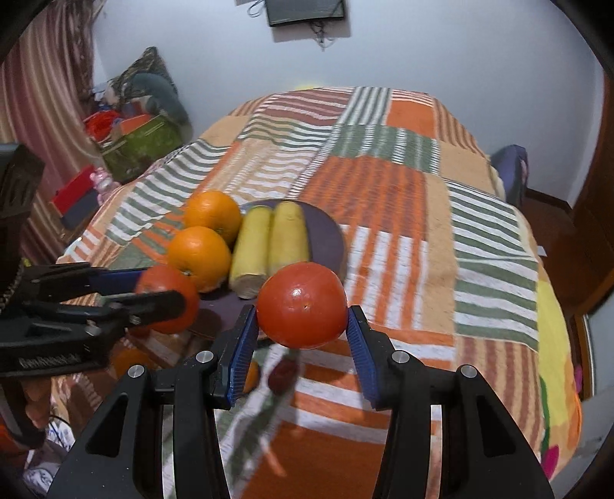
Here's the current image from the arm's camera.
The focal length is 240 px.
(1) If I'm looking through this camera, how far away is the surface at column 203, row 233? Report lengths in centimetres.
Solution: 20.1
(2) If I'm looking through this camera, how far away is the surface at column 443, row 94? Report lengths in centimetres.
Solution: 89.2
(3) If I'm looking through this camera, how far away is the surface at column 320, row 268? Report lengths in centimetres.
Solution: 11.4
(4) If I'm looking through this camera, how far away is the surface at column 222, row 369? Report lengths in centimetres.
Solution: 7.1
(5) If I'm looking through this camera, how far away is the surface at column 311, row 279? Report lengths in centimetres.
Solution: 10.7
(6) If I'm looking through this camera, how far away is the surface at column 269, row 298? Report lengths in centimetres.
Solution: 10.8
